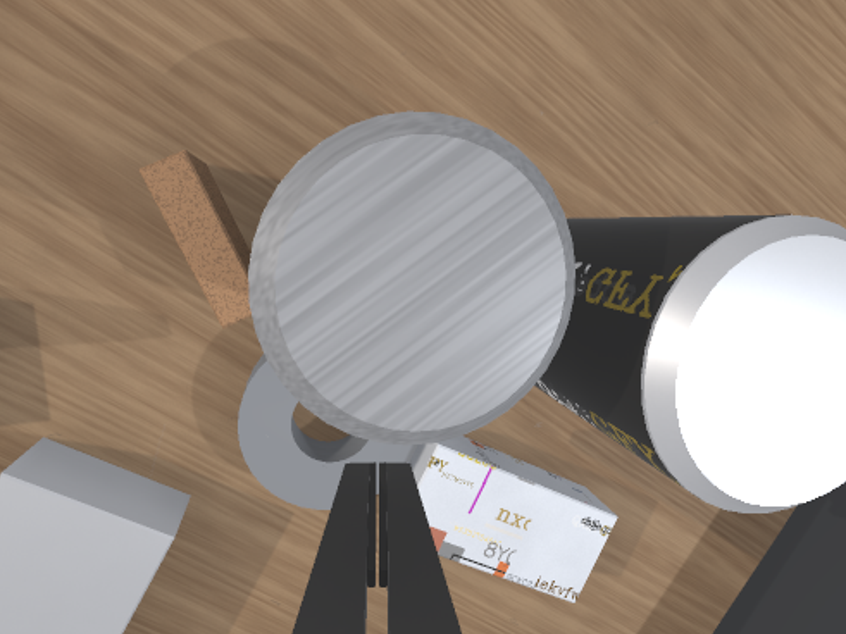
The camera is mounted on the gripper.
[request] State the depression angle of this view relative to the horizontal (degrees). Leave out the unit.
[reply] 72
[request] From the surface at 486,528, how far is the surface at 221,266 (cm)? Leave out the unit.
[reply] 14.6
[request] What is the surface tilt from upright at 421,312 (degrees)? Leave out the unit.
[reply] 90
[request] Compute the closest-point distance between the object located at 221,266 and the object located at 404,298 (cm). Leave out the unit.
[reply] 0.8
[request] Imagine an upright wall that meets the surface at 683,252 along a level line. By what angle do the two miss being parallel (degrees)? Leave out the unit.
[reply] 0
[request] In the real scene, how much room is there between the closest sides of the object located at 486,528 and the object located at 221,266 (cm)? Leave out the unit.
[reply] 8.5
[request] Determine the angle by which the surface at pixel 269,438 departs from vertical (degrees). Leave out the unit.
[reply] 90
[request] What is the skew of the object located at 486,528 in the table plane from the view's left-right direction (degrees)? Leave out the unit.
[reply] 27
